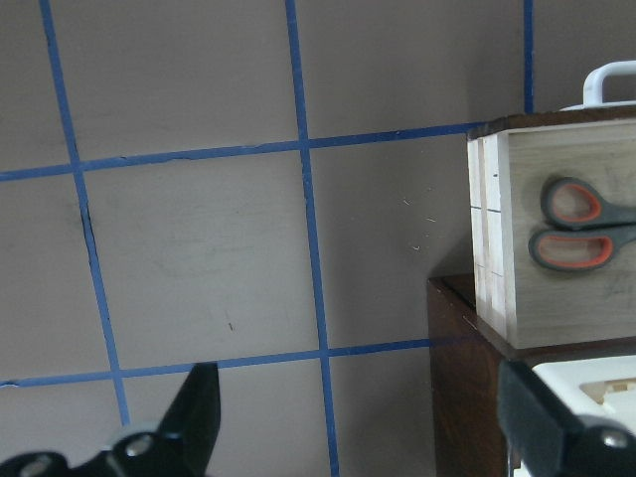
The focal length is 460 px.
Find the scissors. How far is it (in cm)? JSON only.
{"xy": [577, 225], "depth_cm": 36.1}
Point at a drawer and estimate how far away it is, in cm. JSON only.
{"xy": [492, 229], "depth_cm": 37.9}
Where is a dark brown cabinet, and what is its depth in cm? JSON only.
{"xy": [466, 378], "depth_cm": 42.0}
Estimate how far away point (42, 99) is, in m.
0.485
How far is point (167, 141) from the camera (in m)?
0.493
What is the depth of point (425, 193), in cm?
50.6
